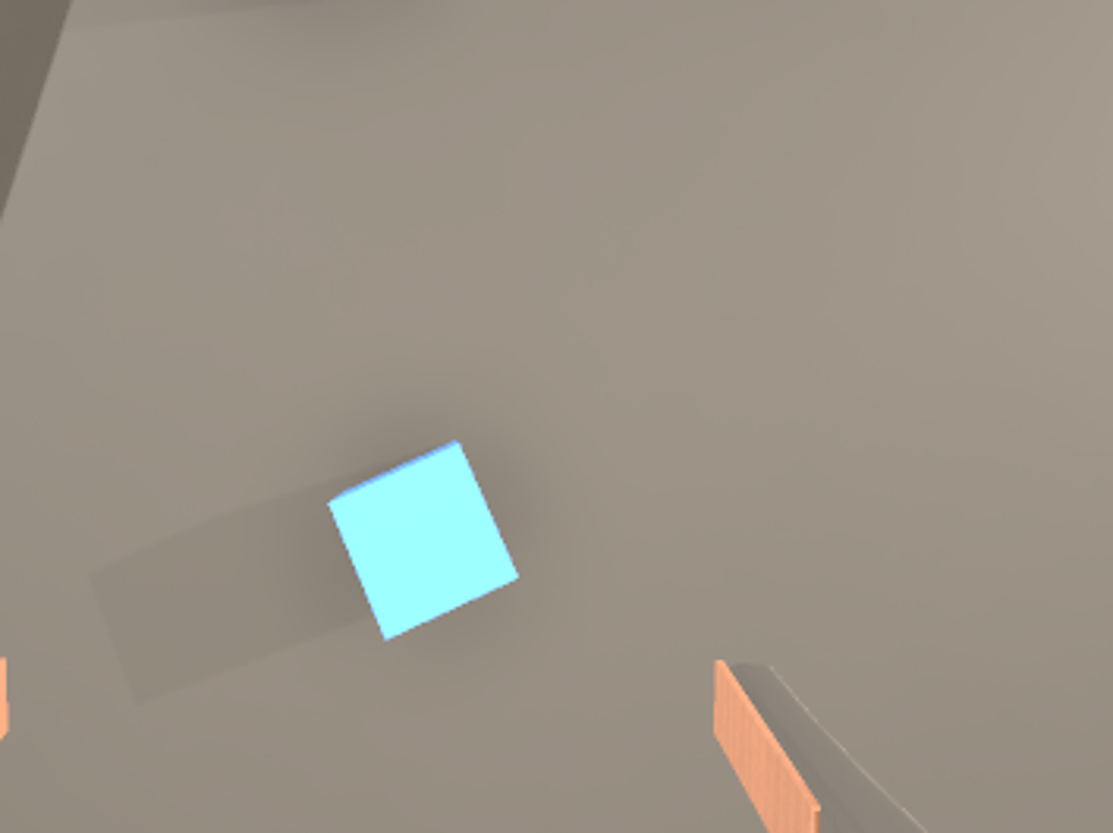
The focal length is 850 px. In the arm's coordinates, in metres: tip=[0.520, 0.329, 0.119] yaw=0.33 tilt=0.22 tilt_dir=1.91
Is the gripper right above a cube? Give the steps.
Cube: at (422, 539)
Where the gripper would land: (401, 554)
Error right in the image ~ 0.007 m
Error up in the image ~ 0.004 m
Image right, in the arm's axes = (cos(yaw), sin(yaw)) = (cos(0.33), sin(0.33)) = (0.946, 0.324)
Image up, in the arm's axes = (-sin(yaw), cos(yaw)) = (-0.324, 0.946)
Move = error right * image right + error up * image up = 0.007 * (0.946, 0.324) + 0.004 * (-0.324, 0.946) = (0.005, 0.006) m
New position = tip + move = (0.520, 0.329) + (0.005, 0.006) = (0.525, 0.335) m
Distance to move = sqrt(0.005**2 + 0.006**2) = 0.008 m
Lined up (within 0.02 m)? 0.008 < 0.02, so yes
